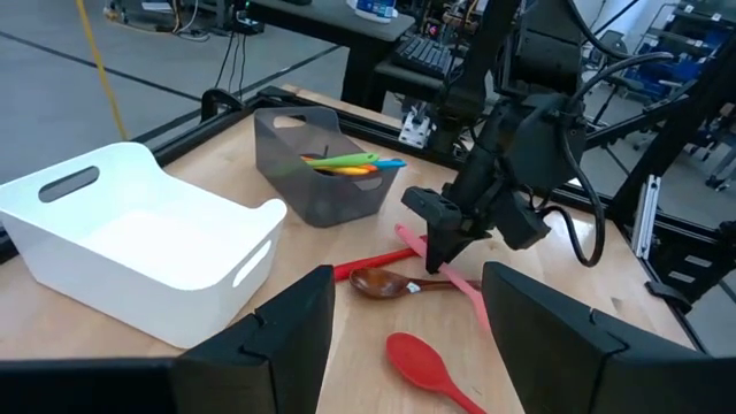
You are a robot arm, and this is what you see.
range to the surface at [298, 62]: 386.2 centimeters
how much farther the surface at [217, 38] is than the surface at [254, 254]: 383.2 centimeters
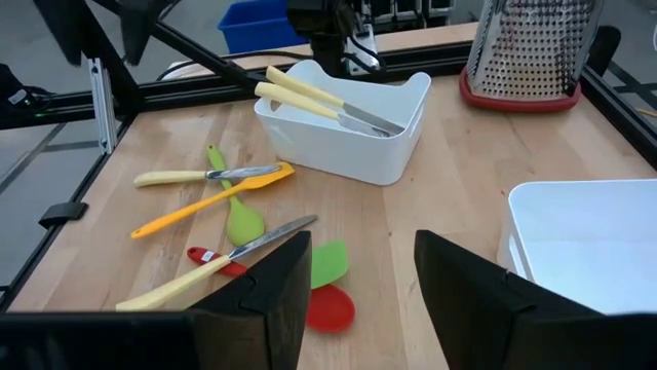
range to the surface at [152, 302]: 30.7 centimeters
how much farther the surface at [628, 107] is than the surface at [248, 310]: 35.0 centimeters
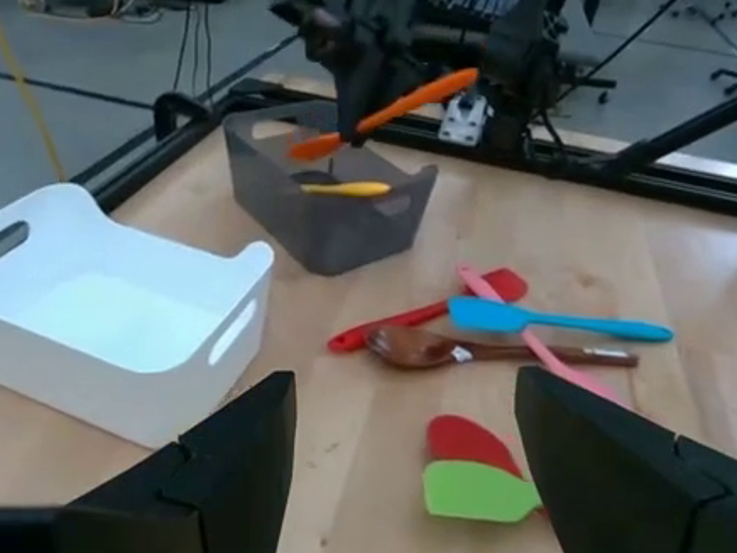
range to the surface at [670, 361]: 45.1 centimeters
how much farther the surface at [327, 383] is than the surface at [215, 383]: 5.1 centimeters
